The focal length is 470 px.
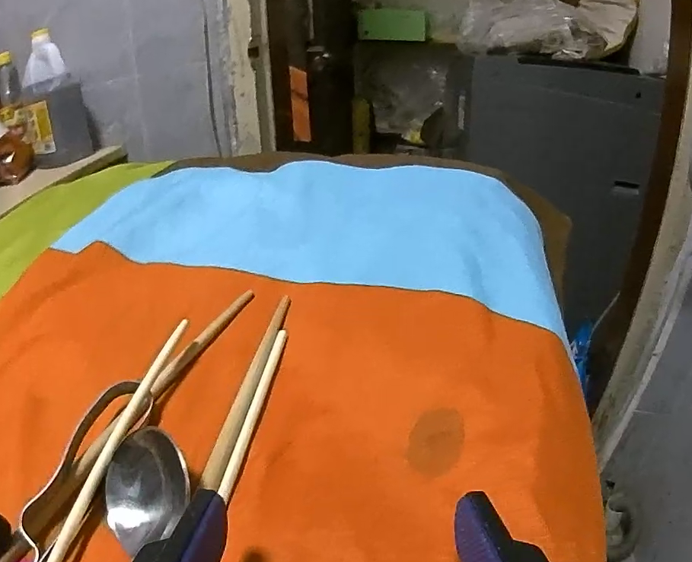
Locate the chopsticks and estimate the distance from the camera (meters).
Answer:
(250,383), 0.192 meters

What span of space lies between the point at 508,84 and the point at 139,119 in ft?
2.388

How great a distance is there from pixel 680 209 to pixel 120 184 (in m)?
0.793

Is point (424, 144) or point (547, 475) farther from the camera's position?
point (424, 144)

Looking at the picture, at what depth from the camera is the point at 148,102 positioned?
27.59 inches

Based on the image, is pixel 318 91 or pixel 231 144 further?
pixel 318 91

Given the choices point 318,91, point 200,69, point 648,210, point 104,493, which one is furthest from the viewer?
point 318,91

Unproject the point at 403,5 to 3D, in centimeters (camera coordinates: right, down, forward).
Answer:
(23.6, -115.1, 167.8)

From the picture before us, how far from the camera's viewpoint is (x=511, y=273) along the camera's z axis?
26.1 cm

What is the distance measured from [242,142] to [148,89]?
7.53 inches

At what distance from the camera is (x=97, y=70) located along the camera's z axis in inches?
26.64

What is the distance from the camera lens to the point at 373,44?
1713 mm

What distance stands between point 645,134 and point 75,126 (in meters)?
1.160

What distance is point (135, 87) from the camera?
27.13 inches

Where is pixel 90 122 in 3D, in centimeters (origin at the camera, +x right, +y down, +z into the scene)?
(-44.8, -31.0, 72.5)

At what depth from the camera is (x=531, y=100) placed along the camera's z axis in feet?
3.006

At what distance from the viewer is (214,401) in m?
0.188

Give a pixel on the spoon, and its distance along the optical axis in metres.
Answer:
[149, 481], 0.134 metres

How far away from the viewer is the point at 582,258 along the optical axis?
42.34 inches
